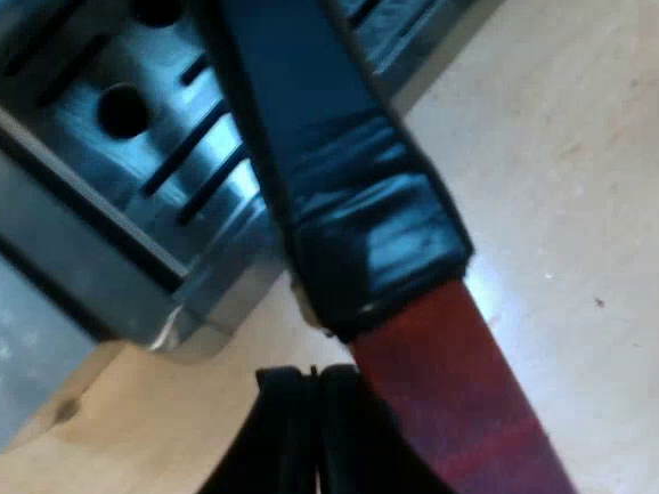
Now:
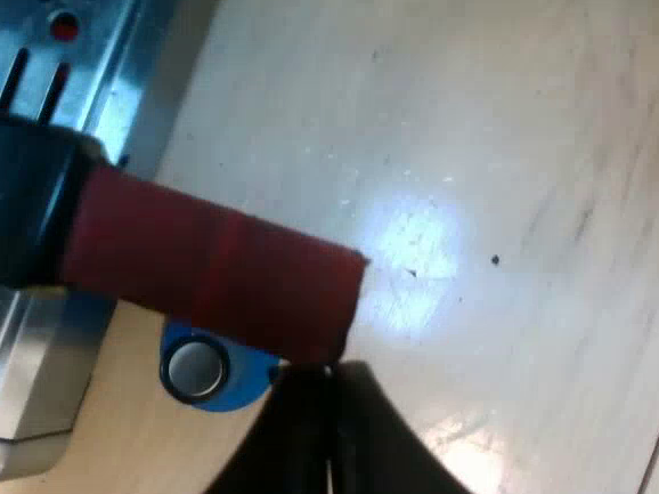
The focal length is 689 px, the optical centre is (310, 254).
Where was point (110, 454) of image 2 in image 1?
[265, 350]
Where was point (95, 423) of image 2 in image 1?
[262, 316]
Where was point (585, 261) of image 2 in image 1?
out of view
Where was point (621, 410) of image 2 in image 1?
out of view
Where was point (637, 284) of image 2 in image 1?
out of view
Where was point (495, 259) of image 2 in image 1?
out of view
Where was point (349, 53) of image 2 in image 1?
[625, 57]
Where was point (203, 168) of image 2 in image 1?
[449, 114]
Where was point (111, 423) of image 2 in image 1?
[277, 322]
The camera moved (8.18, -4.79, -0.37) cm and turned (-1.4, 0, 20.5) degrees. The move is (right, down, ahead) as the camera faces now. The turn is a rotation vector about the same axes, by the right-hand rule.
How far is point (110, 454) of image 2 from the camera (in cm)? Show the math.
In image 1: (265, 350)
Lens distortion: small
With the camera's turn undone = (265, 350) rotated by (1.4, 0, -20.5) degrees = (299, 343)
Parallax in x = 299 − 110 = 189 px
Pixels from centre = 299 − 310 = -11 px
Depth = (focal length × move right − pixels from centre × move ahead) / parallax = (689 × 8.18 − (-11) × (-0.37)) / 189 = (5636.02 − 4.07) / 189 = 5631.95 / 189 = 29.8 cm
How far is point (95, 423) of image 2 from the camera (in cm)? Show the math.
In image 1: (262, 316)
Lens distortion: small
With the camera's turn undone = (262, 316) rotated by (1.4, 0, -20.5) degrees = (284, 312)
Parallax in x = 284 − 95 = 189 px
Pixels from centre = 284 − 310 = -26 px
Depth = (focal length × move right − pixels from centre × move ahead) / parallax = (689 × 8.18 − (-26) × (-0.37)) / 189 = (5636.02 − 9.62) / 189 = 5626.4 / 189 = 29.8 cm
